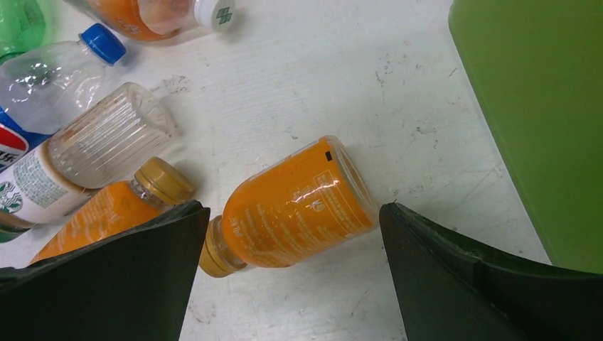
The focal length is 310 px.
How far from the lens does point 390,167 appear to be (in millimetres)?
225

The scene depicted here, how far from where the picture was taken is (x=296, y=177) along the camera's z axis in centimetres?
17.4

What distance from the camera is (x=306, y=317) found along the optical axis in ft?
0.723

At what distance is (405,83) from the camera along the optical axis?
0.759 feet

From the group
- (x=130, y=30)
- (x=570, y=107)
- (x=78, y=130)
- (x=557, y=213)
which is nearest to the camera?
(x=570, y=107)

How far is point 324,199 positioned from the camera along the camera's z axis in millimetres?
166

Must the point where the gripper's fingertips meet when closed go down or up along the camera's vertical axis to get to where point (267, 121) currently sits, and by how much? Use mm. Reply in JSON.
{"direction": "up", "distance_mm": 57}

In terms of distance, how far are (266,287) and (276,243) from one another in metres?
0.070

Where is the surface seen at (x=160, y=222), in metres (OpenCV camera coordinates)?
(-0.049, 0.019, 0.109)

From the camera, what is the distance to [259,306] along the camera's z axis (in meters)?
0.228

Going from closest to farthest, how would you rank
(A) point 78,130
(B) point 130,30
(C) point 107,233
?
(C) point 107,233, (A) point 78,130, (B) point 130,30

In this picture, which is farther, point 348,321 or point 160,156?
point 160,156

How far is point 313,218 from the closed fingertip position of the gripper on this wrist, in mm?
24

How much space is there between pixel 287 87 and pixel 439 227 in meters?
0.176

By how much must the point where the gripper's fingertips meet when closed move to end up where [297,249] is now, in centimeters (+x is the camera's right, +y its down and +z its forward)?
(0.2, 2.8, 3.1)

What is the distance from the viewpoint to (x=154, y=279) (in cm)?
9.7

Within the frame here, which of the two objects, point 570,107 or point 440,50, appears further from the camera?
point 440,50

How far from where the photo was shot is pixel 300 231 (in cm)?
17.4

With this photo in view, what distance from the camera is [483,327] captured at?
69 millimetres

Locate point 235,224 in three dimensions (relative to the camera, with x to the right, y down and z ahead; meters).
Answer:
(-0.038, 0.033, 0.184)

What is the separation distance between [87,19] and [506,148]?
14.87 inches

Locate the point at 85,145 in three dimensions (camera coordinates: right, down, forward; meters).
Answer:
(-0.155, -0.018, 0.221)

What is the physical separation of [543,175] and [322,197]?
123 mm

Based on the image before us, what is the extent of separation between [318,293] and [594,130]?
17.8 centimetres

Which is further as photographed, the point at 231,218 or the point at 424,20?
the point at 424,20

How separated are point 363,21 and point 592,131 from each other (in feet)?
0.565

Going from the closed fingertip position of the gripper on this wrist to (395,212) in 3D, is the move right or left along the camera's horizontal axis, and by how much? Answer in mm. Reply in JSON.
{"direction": "right", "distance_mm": 44}
